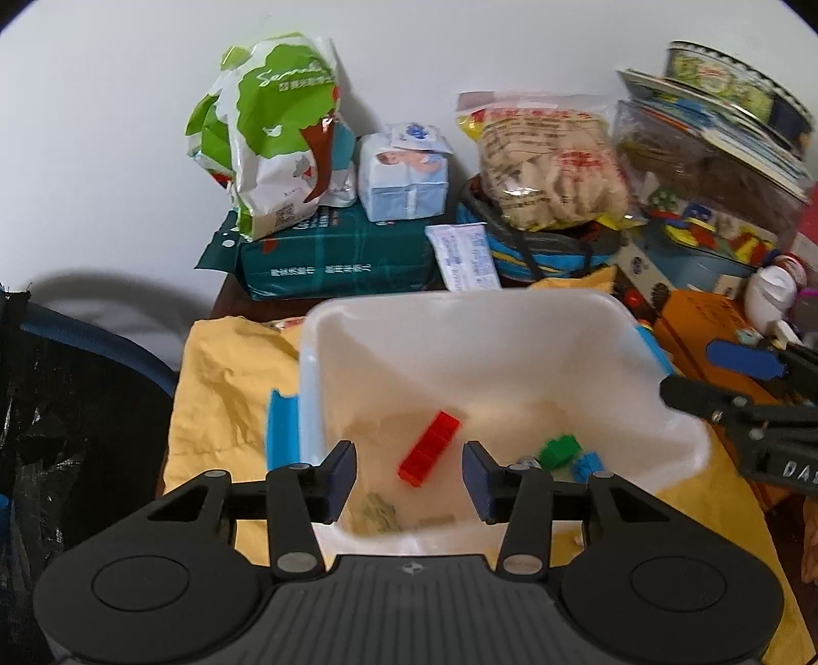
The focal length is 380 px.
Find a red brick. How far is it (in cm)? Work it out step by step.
Position in the image: (429, 450)
Edges: (405, 483), (451, 415)
Apparent size = sqrt((451 - 405)^2 + (483 - 415)^2) = 82 px
Physical size: about 7.7 cm
Depth = focal length * physical size / apparent size = 380 * 7.7 / 82 = 35.7 cm
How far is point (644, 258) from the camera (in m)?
0.580
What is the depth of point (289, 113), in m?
0.385
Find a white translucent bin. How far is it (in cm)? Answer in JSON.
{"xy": [460, 300], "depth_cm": 29.1}
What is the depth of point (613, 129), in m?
0.531
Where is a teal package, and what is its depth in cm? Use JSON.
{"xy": [337, 255], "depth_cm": 47.9}
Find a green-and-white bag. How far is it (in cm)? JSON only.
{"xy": [270, 133], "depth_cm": 38.5}
